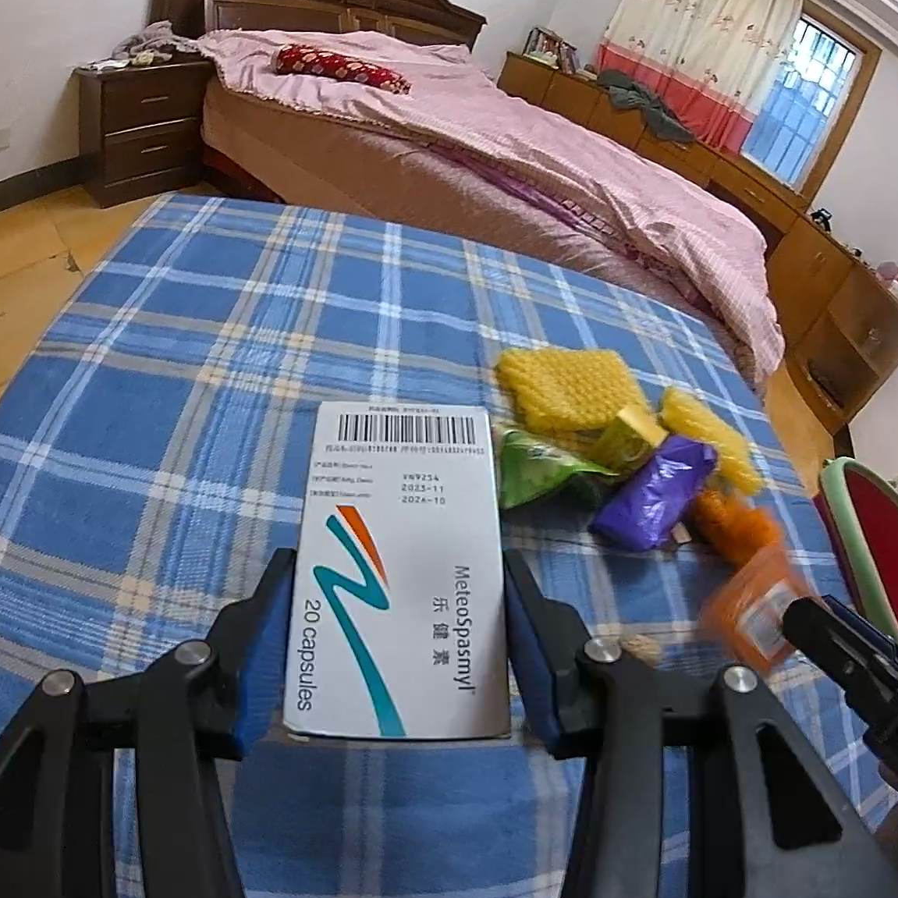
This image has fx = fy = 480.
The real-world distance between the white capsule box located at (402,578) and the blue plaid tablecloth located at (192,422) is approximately 138 millimeters.
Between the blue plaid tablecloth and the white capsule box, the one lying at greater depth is the blue plaid tablecloth.
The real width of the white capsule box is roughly 48 millimeters.
